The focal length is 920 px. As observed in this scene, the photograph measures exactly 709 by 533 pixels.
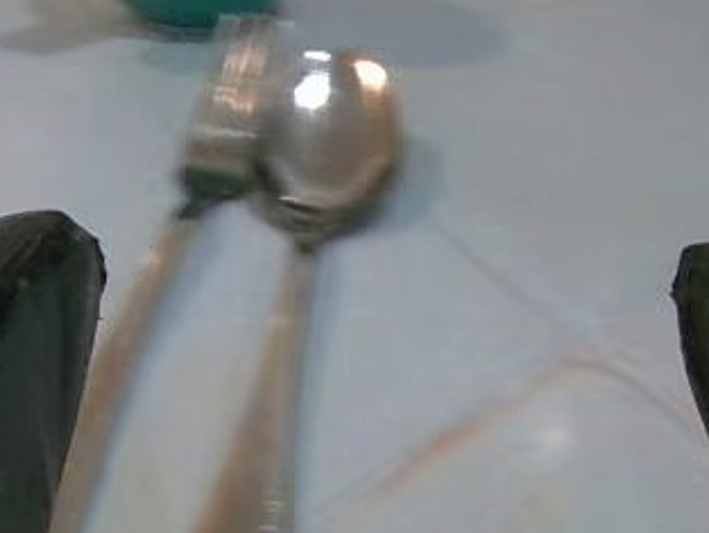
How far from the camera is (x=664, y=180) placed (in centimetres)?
26.4

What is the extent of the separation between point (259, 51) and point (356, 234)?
0.254ft

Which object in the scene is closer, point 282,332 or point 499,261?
point 282,332

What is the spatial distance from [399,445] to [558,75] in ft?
0.641

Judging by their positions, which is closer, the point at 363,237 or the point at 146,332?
the point at 146,332

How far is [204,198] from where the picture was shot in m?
0.233

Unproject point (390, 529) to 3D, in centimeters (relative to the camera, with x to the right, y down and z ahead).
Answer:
(0.6, 4.3, 15.4)

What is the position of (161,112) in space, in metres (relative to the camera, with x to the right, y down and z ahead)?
(-0.060, -0.048, 0.278)

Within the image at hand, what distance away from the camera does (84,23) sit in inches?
13.17

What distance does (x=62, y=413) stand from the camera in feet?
0.291

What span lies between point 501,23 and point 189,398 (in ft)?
0.804

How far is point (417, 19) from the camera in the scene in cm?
36.2

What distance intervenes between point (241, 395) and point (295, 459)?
0.018 m

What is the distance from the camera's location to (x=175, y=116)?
275 mm

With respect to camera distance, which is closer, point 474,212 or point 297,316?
point 297,316

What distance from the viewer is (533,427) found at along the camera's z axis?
178mm

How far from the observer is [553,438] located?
176mm
